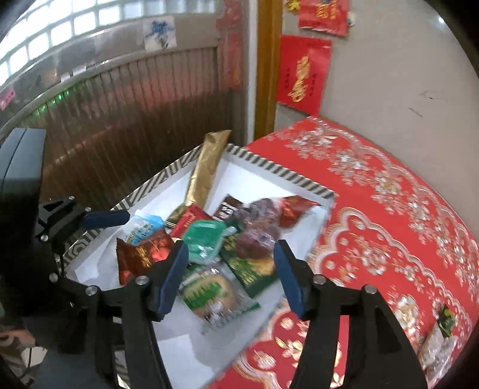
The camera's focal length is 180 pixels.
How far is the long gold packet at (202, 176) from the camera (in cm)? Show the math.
Physical span: about 3.3 cm
Opposite edges: (191, 172), (213, 181)
Span in the image = sqrt((213 - 191)^2 + (181 - 172)^2) = 24 px
Depth = focal length * physical span / span in the image = 180 * 3.3 / 24 = 24.8 cm
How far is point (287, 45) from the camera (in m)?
0.42
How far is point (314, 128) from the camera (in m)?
0.43
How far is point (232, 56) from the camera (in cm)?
42.7
